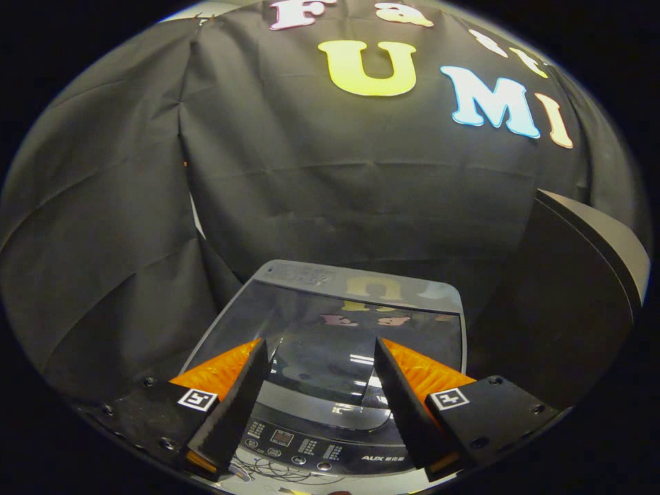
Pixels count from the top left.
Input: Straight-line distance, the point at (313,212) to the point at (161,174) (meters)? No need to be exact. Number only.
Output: 0.50
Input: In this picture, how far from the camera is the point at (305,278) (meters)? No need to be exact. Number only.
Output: 0.39
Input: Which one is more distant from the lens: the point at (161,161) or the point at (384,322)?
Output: point at (161,161)
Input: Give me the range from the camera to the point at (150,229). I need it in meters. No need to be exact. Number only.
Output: 0.48
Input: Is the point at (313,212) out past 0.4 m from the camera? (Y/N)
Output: Y
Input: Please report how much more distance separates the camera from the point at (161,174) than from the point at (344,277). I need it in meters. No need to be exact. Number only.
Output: 0.09
